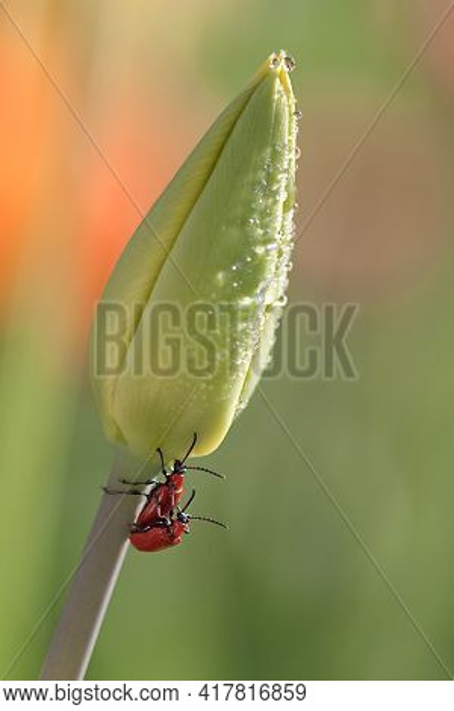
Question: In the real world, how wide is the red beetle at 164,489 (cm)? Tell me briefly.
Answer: The red beetle at 164,489: about 0.4 centimeters.

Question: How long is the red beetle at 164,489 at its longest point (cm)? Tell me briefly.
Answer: Approximately 1.1 centimeters.

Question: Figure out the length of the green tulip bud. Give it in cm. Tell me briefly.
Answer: Maybe 3.7 centimeters.

